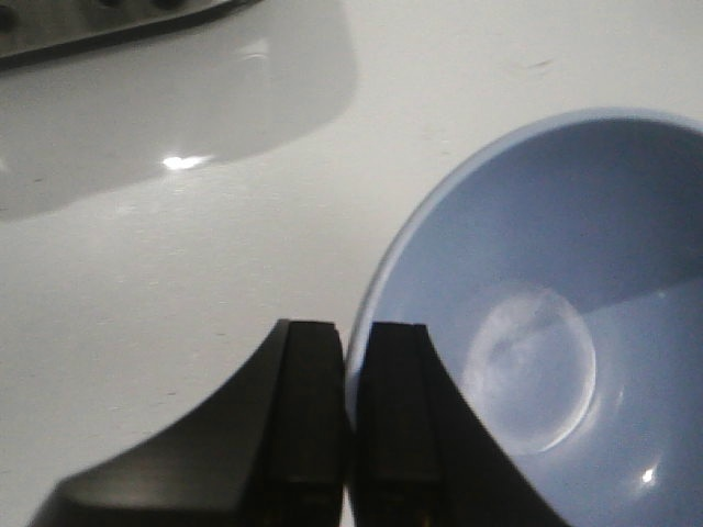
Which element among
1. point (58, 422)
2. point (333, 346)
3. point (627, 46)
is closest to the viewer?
point (333, 346)

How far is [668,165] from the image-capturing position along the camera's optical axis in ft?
0.474

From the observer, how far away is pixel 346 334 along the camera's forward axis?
11.72 inches

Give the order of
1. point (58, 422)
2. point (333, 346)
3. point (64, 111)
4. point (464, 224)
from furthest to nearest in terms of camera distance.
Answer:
point (64, 111) > point (58, 422) > point (464, 224) > point (333, 346)

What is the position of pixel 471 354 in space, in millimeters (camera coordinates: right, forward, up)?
(36, 164, -35)

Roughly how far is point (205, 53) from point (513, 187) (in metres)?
0.257

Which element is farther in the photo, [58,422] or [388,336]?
[58,422]

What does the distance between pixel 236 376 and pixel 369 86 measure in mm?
277

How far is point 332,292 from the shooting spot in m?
0.303

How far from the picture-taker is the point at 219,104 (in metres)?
0.331

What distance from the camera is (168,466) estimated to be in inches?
2.73

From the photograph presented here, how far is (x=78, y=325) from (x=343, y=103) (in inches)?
7.78

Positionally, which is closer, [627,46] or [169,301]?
[169,301]

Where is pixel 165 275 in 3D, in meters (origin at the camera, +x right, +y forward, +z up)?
(-0.104, 0.300, -0.020)

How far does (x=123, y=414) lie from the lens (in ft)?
0.917

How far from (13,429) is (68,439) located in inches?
1.11

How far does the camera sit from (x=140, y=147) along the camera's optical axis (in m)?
0.320

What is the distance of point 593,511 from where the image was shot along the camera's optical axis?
15.9 cm

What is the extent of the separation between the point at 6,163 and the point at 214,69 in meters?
0.131

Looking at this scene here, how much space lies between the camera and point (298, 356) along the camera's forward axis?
0.104 meters

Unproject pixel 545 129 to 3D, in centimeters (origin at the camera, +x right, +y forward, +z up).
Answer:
(4.7, 13.2, 2.7)

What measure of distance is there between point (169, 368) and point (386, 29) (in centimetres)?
24.7

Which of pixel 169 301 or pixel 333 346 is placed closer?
pixel 333 346
